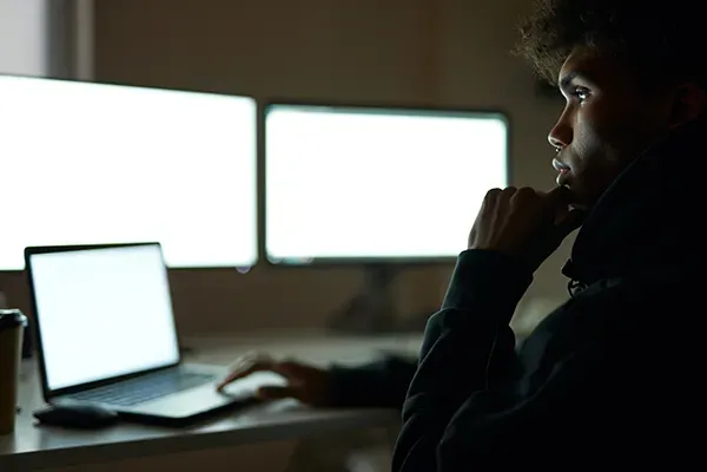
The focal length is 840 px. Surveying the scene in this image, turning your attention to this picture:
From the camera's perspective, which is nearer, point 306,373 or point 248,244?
point 306,373

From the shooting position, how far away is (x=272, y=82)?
6.29 ft

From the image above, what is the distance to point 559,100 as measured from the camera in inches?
79.1

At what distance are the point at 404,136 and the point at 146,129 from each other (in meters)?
0.53

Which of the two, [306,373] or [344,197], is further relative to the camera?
[344,197]

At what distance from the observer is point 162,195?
152cm

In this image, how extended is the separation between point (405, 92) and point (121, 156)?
2.81ft

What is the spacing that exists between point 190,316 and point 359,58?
0.74 metres

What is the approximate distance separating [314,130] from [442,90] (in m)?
0.56

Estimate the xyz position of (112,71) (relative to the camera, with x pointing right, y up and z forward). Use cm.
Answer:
(-51, 34, 176)

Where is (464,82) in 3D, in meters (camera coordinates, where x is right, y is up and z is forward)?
(0.28, 0.39, 2.12)

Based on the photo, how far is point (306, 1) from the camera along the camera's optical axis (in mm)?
1968

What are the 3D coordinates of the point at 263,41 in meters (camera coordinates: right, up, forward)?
(-0.21, 0.44, 1.91)

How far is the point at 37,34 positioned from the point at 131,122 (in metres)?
0.43

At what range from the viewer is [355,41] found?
2.03m

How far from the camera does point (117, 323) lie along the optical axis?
1.31m

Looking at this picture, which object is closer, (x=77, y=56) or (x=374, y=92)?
(x=77, y=56)

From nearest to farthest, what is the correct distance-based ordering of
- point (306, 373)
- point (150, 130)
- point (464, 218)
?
point (306, 373)
point (150, 130)
point (464, 218)

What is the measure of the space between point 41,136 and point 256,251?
459 mm

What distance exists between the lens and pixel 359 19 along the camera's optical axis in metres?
2.03

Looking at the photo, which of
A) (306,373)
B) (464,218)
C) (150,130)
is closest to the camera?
(306,373)

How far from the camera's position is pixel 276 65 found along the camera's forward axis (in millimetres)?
1923

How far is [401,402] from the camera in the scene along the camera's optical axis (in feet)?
4.00
